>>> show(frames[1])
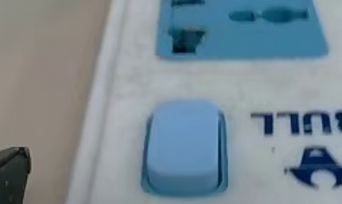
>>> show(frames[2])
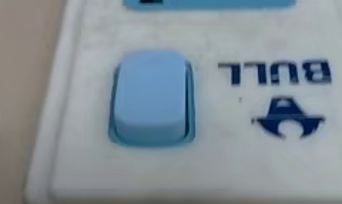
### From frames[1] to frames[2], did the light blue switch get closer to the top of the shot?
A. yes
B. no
A

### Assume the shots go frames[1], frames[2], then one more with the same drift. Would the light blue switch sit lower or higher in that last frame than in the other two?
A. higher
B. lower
A

